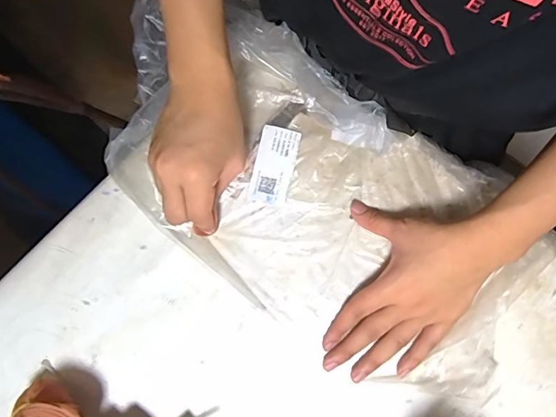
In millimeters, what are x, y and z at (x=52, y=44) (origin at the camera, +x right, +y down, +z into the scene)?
(-741, -555, 1526)

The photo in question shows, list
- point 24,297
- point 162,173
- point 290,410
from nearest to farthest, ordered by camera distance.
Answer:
1. point 162,173
2. point 290,410
3. point 24,297

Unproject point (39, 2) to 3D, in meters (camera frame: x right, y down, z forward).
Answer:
(-0.809, -0.719, 1.573)

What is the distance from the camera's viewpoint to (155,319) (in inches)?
17.07

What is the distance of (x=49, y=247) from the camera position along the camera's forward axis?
0.460 meters

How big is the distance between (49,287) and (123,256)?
70mm

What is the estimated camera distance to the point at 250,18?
1.493 ft

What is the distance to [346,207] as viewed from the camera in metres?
0.427

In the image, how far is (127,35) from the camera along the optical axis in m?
1.566

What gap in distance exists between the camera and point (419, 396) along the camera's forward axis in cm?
38.5

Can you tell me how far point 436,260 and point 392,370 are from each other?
0.116m

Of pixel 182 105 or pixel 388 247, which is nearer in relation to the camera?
pixel 182 105

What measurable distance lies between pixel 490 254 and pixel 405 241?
0.074m

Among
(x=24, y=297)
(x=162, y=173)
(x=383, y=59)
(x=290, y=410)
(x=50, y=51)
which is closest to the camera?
(x=383, y=59)

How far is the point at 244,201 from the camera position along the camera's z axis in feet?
1.448

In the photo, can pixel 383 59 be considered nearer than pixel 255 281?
Yes

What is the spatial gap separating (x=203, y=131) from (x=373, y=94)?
15.7 centimetres

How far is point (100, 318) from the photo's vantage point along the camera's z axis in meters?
0.441

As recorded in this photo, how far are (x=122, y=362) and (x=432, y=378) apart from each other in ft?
0.949

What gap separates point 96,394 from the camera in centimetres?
42.7

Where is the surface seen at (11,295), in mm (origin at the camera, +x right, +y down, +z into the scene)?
(-250, 81, 457)

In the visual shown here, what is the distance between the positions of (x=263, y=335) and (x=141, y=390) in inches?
4.71

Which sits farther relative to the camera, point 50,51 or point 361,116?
point 50,51
